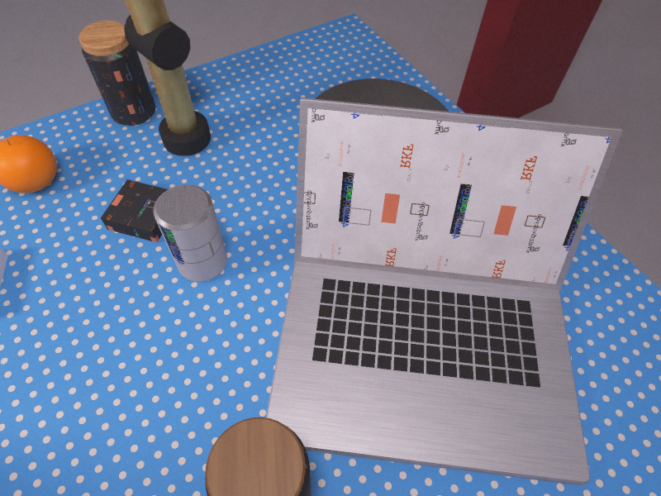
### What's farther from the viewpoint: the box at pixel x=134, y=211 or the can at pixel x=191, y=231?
box

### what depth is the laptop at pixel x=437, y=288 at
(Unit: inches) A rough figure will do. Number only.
25

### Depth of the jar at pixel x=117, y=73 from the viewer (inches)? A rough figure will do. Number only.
28

